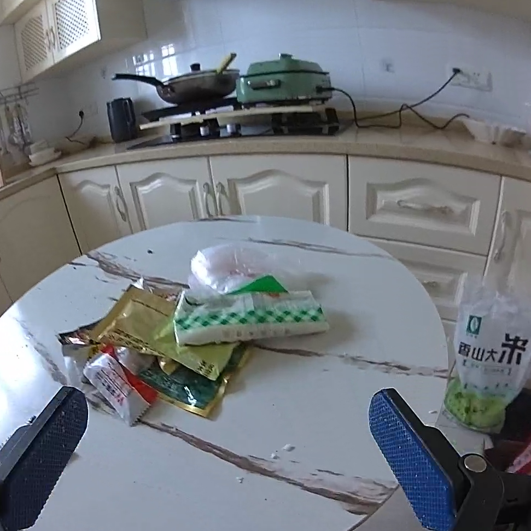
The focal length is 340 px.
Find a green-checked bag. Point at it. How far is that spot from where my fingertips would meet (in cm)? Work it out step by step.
Where the fingertips would meet: pixel (229, 386), depth ~ 12.9 cm
Green-checked bag: pixel (230, 317), depth ~ 30.5 cm
Ahead = object depth - fingertip depth = 30.5 - 12.9 = 17.6 cm
Right of the fingertips ~ 0.2 cm
Down from the fingertips ~ -1.4 cm
Total distance = sqrt(ahead**2 + right**2 + down**2) = sqrt(17.6**2 + 0.2**2 + (-1.4)**2) = 17.7 cm
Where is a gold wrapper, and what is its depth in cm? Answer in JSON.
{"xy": [139, 322], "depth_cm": 32.5}
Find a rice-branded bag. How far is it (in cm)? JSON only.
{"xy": [501, 324], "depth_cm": 66.8}
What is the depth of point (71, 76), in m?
1.660
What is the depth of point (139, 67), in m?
1.455
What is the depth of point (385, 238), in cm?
82.7
